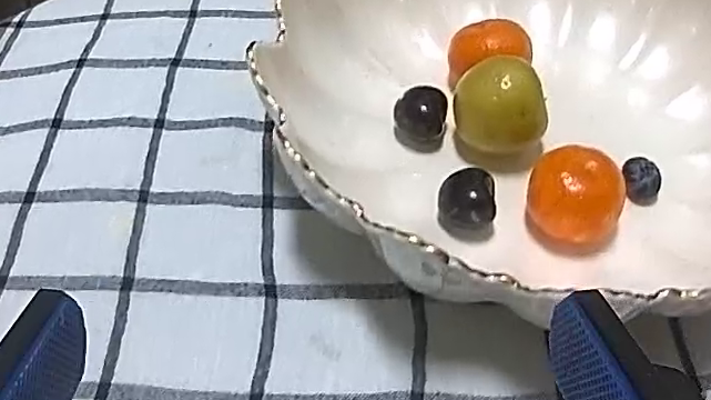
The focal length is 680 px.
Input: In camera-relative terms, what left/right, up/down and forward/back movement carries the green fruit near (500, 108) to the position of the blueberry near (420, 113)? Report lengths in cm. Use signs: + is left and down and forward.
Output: 3.4, 0.3, 2.4
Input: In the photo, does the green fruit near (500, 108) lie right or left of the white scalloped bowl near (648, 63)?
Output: left
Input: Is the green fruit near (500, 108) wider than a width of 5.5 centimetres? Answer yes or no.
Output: No
